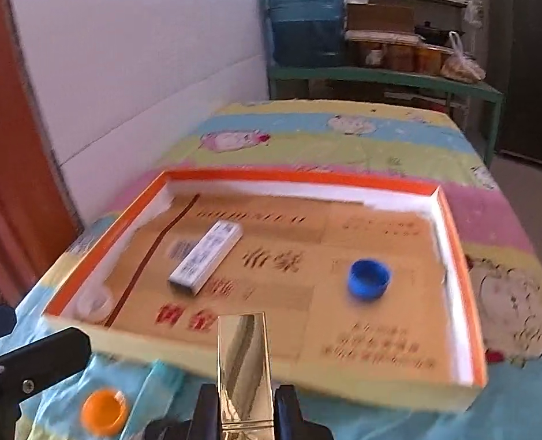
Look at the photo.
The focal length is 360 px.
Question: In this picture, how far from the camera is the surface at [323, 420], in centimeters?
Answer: Around 17.3 centimeters

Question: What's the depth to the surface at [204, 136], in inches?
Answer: Around 23.6 inches

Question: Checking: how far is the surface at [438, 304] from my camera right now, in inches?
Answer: Around 9.5 inches

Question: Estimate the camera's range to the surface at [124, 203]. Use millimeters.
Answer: Around 415 millimeters

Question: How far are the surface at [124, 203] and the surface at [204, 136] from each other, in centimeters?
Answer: Around 23.1 centimeters

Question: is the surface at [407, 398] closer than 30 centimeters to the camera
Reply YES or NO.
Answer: YES

